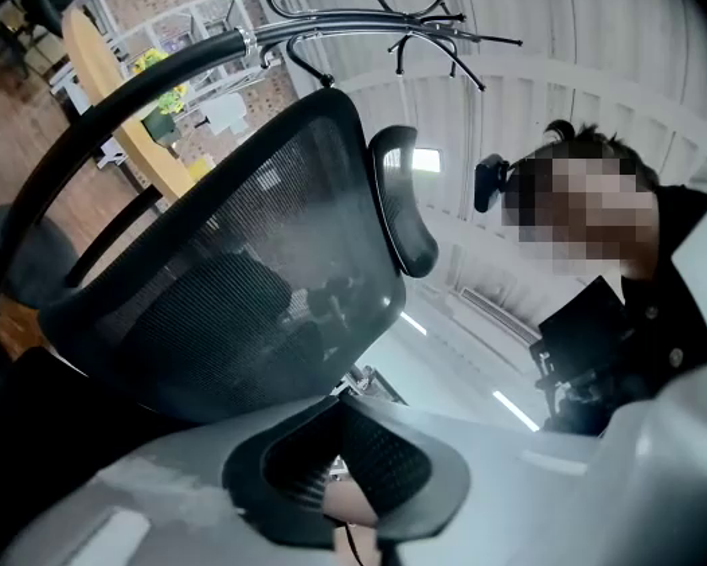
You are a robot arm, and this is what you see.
The image puts the spot at pixel (372, 221) at a depth of 38.0 cm.
The spot at pixel (260, 163) has a depth from the camera of 19.9 cm.
In the depth comparison of the spot at pixel (338, 104) and the spot at pixel (467, 277), the closer one is the spot at pixel (338, 104).
The spot at pixel (460, 143) appears at a camera distance of 164.3 cm.
Between the spot at pixel (411, 250) and the spot at pixel (446, 280), the one that comes first in depth is the spot at pixel (411, 250).
